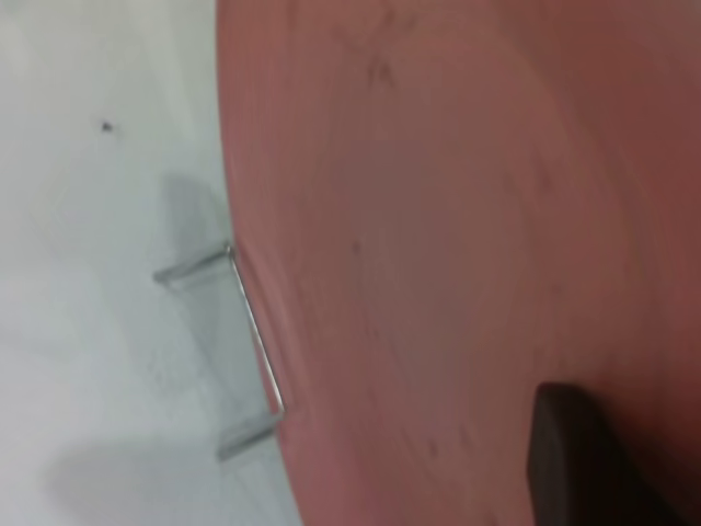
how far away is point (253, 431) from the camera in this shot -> The camera is 32.2 cm from point (253, 431).
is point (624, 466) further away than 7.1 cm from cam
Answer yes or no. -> yes
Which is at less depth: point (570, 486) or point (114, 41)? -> I'd say point (570, 486).
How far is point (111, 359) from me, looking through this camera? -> Somewhere near 30.5 cm.
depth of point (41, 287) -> 30.1 cm from the camera.
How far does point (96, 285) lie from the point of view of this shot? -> Approximately 31.1 cm.
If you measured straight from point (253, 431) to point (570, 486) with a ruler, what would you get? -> I get 24.7 cm.
